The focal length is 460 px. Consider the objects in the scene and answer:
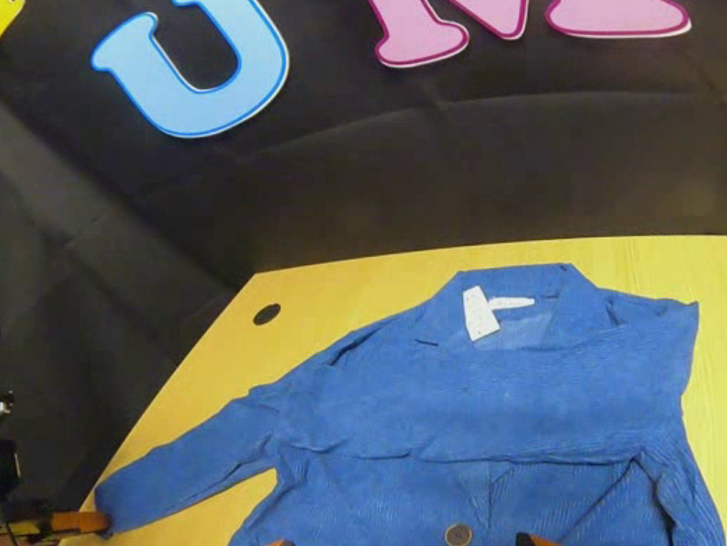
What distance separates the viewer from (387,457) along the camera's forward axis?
389 mm

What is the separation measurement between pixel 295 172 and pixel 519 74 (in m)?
0.370

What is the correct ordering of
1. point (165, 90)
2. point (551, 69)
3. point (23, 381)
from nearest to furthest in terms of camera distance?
point (551, 69) < point (165, 90) < point (23, 381)

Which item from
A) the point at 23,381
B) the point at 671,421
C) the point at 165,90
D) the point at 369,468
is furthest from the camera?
the point at 23,381

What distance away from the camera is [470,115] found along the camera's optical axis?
0.528 m

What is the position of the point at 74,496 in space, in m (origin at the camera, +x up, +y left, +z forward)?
(-0.666, 0.876, 0.959)

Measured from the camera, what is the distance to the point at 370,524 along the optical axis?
0.326m

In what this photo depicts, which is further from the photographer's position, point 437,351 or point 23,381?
point 23,381

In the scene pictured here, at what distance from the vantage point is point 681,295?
42.5 cm

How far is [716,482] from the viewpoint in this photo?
0.745 ft

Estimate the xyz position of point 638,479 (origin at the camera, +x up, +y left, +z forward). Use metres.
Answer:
(-0.165, -0.208, 0.256)

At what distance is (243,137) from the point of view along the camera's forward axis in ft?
2.155

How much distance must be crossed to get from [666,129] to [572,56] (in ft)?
0.474

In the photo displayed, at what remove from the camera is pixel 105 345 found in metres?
0.881

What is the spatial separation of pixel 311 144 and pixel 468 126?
227 mm

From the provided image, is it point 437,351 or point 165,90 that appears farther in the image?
point 165,90

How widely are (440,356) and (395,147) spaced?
1.088ft

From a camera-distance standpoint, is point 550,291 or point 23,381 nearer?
point 550,291

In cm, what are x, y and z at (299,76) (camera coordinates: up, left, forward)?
(31.3, 9.0, 56.1)

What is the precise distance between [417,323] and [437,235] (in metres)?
0.203

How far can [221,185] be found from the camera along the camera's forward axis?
743 mm

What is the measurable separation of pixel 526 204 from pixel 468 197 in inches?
3.28

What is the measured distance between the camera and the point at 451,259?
0.676 metres
